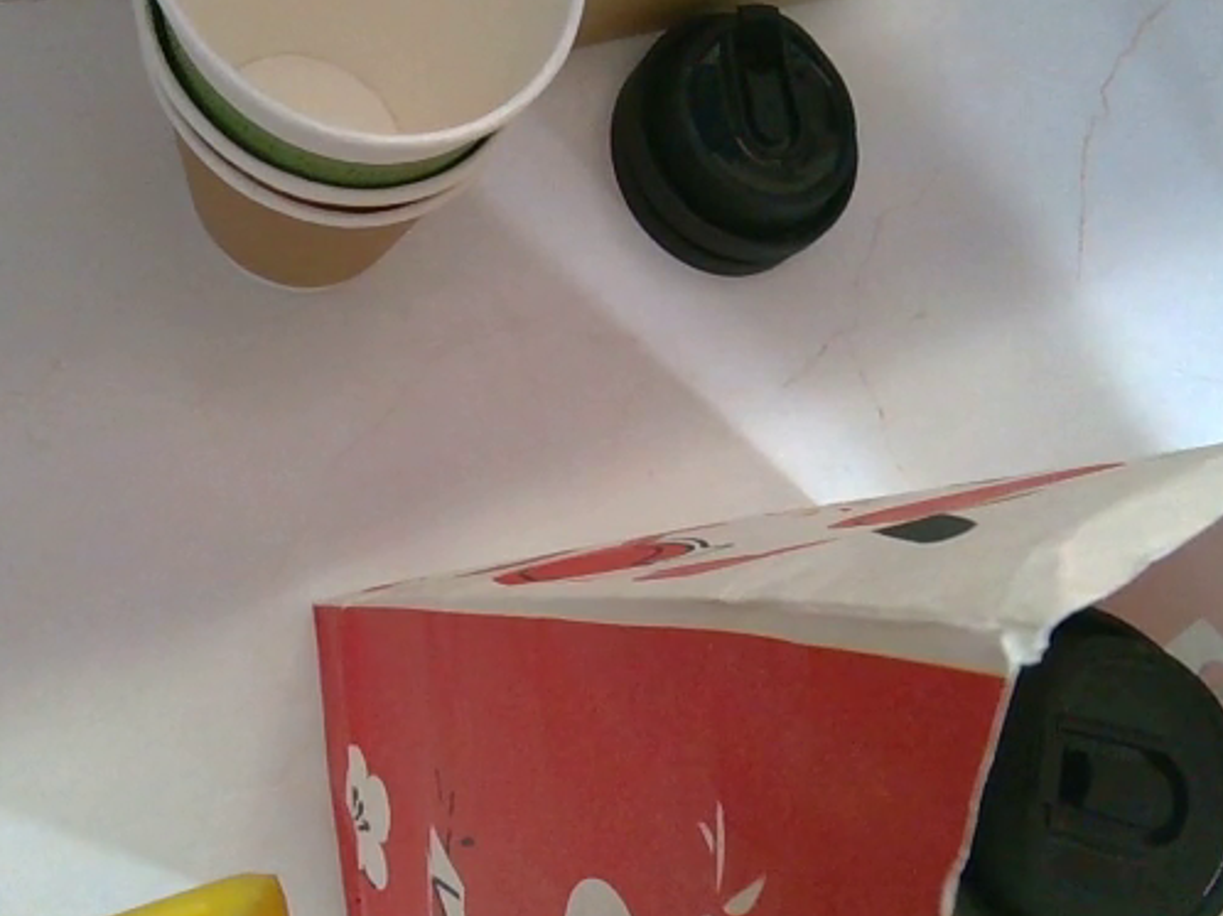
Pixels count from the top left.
How far does the black lid seen at 730,133 lie from the point of view of this shot? Give it in cm. Number only. -> 32.1
is the black lid seen at 730,133 thinner than 4 cm across -> no
